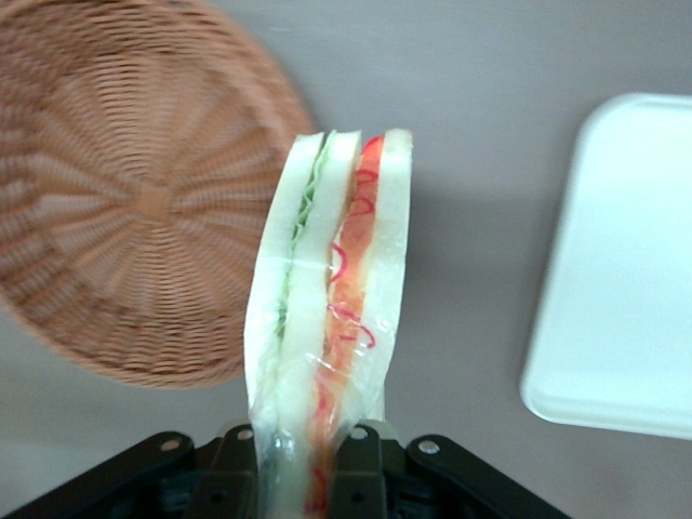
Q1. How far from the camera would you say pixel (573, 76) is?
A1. 28.8 cm

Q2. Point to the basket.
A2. (141, 205)

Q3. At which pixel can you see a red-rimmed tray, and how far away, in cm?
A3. The camera can't see the red-rimmed tray from here.

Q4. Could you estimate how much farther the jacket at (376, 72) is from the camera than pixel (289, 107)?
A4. I can't spot any jacket.

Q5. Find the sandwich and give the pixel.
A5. (330, 292)

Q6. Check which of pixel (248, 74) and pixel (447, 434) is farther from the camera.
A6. Pixel (447, 434)

